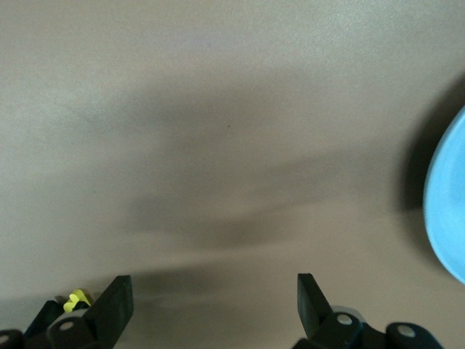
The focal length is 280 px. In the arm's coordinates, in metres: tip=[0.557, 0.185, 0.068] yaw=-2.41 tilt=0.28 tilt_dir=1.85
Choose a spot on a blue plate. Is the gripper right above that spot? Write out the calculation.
Blue plate: pixel (445, 185)
Spot straight below the gripper: (230, 216)
Offset right in the picture ≈ 0.154 m
Offset up in the picture ≈ 0.035 m
Picture right, in the arm's axes = (cos(yaw), sin(yaw)) = (cos(-2.41), sin(-2.41)) = (-0.744, -0.668)
Picture up, in the arm's axes = (-sin(yaw), cos(yaw)) = (0.668, -0.744)
Move = offset right · picture right + offset up · picture up = 0.154 · (-0.744, -0.668) + 0.035 · (0.668, -0.744) = (-0.091, -0.129) m
New position = tip + move = (0.557, 0.185) + (-0.091, -0.129) = (0.466, 0.056) m
Length of the move = √((-0.091)² + (-0.129)²) = 0.158 m
Lined up (within 0.02 m)? 0.158 ≥ 0.02, so no
